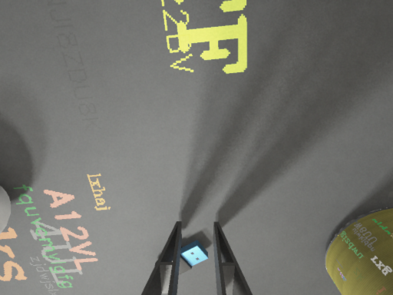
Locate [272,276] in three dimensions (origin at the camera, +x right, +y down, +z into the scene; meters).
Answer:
(0.051, 0.086, 0.140)

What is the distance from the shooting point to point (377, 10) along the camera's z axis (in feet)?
0.271

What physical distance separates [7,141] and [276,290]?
0.185m

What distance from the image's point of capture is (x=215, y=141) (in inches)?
4.06

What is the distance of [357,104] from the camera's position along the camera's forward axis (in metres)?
0.097

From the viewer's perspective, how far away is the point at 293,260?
0.134 meters

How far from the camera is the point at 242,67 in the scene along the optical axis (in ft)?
0.296

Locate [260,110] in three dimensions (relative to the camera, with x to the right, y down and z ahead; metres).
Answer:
(0.030, -0.017, 0.097)

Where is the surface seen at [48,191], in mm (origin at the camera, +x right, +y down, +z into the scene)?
(-80, 24, 113)

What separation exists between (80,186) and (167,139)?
5.5cm

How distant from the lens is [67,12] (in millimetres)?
82

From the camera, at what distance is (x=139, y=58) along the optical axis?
8.9 cm

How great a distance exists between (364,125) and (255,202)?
6.5 cm

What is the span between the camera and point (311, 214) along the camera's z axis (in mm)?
120

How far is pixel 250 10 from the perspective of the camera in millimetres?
82
